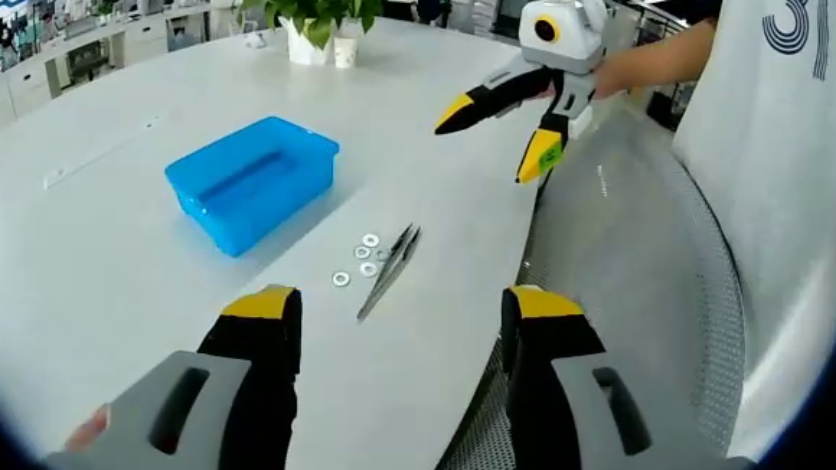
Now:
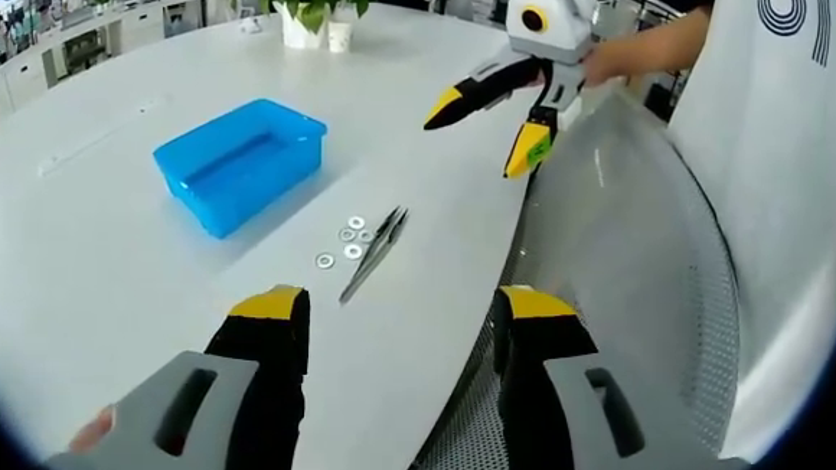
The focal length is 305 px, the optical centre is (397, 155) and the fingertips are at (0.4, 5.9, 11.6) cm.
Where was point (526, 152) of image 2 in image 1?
[538, 157]
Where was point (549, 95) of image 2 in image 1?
[561, 103]
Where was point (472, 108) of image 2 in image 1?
[483, 115]
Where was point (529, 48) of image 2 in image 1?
[541, 58]
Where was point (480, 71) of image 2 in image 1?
[492, 79]
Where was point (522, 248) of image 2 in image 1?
[532, 261]
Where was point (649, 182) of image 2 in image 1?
[654, 193]
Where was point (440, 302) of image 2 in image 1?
[454, 316]
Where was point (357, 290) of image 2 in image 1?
[373, 307]
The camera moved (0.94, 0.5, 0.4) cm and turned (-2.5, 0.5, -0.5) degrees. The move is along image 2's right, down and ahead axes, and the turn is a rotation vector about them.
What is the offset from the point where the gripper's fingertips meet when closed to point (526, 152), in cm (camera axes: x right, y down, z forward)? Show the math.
In image 1: (538, 157)
Lens distortion: small
Without the rotation = (538, 157) rotated by (2.5, -0.5, 0.5) degrees = (535, 145)
Shift in x = 535 − 526 = 9 px, too small to triangulate
Depth by eye ≈ 22.0 cm
Right of the camera ≈ 10.0 cm
Down from the camera ≈ -0.3 cm
From the fingertips = (right, down, depth) − fingertips = (10.0, -0.3, 22.0) − (0.4, 5.9, 11.6) = (9.6, -6.2, 10.4) cm
If I closed now, would that point be between the fingertips? no
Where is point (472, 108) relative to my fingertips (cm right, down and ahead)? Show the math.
In image 1: (483, 115)
Lens distortion: small
Without the rotation = (483, 115) rotated by (2.5, -0.5, 0.5) degrees = (481, 102)
Shift in x = 481 − 472 = 9 px, too small to triangulate
Depth by eye ≈ 27.7 cm
Right of the camera ≈ 7.0 cm
Down from the camera ≈ -4.4 cm
From the fingertips = (right, down, depth) − fingertips = (7.0, -4.4, 27.7) − (0.4, 5.9, 11.6) = (6.6, -10.3, 16.1) cm
If I closed now, would that point be between the fingertips? no
